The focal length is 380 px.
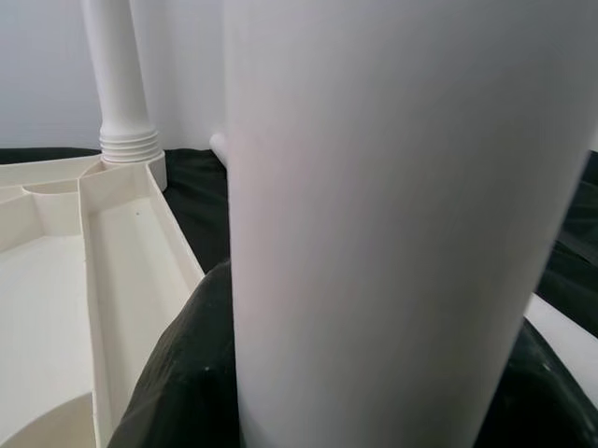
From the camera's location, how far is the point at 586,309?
0.764ft

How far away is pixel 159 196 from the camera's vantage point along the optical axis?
0.297 m

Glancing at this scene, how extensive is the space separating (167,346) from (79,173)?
35.0 cm

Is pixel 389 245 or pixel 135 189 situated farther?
pixel 135 189

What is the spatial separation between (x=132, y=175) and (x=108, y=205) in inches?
1.32

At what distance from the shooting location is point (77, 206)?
0.298 metres

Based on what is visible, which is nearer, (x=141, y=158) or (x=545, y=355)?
(x=545, y=355)

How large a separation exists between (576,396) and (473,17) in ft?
0.192

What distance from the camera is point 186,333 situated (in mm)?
61

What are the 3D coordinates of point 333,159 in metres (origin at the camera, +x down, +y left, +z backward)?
(-0.007, -0.004, -0.045)

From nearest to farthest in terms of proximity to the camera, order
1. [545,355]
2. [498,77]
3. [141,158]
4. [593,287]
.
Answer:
[498,77] → [545,355] → [593,287] → [141,158]

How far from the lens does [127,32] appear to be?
0.384m

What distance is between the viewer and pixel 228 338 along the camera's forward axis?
0.197 ft

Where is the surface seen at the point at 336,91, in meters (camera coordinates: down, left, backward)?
(-0.014, -0.004, -0.042)

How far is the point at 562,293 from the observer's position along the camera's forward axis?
9.70 inches

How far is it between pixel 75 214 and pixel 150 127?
12.5 centimetres

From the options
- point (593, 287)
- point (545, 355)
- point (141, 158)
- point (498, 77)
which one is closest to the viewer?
point (498, 77)

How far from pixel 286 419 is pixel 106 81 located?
42.0 cm

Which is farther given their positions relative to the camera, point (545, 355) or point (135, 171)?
point (135, 171)

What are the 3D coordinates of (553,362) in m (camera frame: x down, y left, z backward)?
(0.024, -0.042, -0.062)

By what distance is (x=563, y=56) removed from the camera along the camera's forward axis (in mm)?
40

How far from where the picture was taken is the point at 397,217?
1.80 inches
